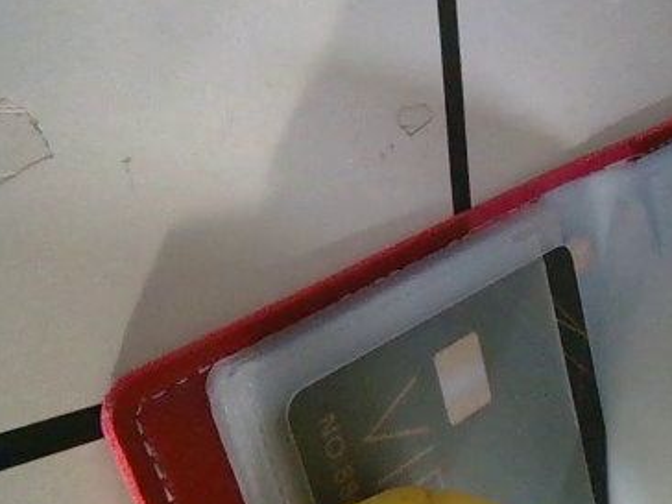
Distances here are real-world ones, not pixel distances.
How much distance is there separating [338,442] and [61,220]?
40 mm

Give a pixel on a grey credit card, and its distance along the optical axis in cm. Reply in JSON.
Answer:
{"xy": [440, 416], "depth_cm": 9.8}

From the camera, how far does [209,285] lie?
89 mm

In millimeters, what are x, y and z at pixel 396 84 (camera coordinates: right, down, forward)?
(9, -24, 103)

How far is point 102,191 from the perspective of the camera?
0.267 feet

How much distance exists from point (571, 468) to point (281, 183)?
0.066 m

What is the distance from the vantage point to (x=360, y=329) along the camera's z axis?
0.090 meters

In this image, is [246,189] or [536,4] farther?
[536,4]

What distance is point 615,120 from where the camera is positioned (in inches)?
5.23

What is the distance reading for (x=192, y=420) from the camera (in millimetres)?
85

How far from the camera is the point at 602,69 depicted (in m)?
0.130

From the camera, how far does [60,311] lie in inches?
3.14

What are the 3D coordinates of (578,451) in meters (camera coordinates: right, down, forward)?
(0.040, 0.033, 0.115)

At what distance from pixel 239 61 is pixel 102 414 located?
1.71 inches

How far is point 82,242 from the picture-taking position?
0.081 meters

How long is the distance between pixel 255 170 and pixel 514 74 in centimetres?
5.0

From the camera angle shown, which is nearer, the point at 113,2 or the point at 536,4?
the point at 113,2
